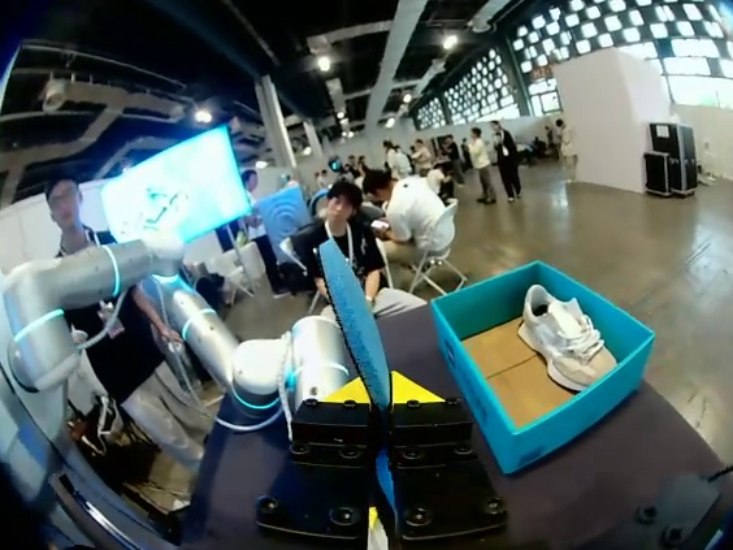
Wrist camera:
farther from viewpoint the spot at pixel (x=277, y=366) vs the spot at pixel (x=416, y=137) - the spot at pixel (x=416, y=137)
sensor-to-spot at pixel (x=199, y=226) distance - 5.0 feet
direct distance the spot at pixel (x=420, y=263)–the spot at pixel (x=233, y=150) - 5.5 feet
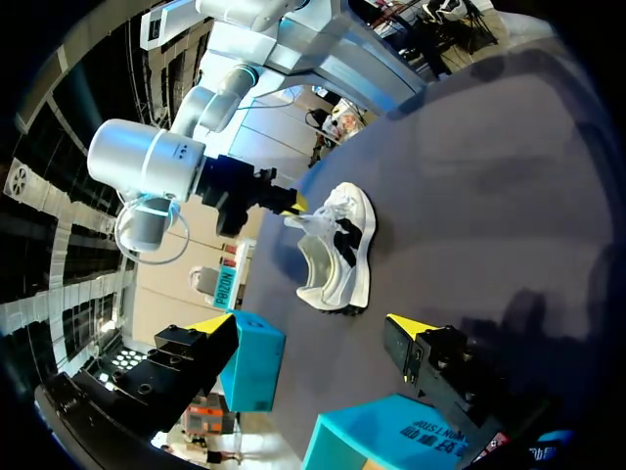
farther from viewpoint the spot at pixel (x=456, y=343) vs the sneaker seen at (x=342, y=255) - the sneaker seen at (x=342, y=255)
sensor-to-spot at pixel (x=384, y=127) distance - 1.5 feet
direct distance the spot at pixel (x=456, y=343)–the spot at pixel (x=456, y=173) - 1.0 feet
